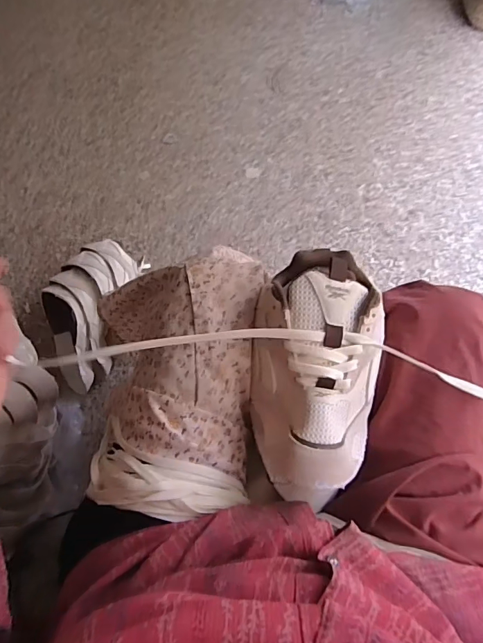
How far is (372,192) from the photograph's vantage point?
3.304 feet

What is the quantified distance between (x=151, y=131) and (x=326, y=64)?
47.3cm

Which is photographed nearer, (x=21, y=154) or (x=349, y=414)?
(x=349, y=414)

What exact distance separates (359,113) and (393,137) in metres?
0.10

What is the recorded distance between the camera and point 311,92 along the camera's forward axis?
1118 mm

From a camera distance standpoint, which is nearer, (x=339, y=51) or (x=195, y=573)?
(x=195, y=573)

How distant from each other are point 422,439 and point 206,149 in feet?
2.86

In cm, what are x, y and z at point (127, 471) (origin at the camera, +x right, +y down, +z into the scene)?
(-10.5, 13.8, 36.3)

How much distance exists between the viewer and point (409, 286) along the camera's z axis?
459mm

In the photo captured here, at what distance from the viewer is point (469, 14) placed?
3.968ft

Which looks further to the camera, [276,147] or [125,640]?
[276,147]

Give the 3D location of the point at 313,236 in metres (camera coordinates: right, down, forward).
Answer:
(0.148, -0.176, 0.951)

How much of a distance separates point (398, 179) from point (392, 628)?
0.95 meters

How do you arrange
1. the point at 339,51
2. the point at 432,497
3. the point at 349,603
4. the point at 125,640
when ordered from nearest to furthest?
1. the point at 125,640
2. the point at 349,603
3. the point at 432,497
4. the point at 339,51

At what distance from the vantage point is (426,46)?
3.899ft

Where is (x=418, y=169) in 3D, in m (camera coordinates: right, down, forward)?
(0.391, -0.334, 1.042)

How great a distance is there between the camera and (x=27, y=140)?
1.02m

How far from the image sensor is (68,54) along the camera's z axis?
1.14 m

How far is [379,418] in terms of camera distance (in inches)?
15.50

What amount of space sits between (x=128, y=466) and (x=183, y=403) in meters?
0.08

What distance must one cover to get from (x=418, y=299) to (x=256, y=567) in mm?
286

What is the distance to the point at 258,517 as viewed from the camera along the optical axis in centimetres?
34.0

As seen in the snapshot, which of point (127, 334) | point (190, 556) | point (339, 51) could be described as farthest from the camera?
point (339, 51)
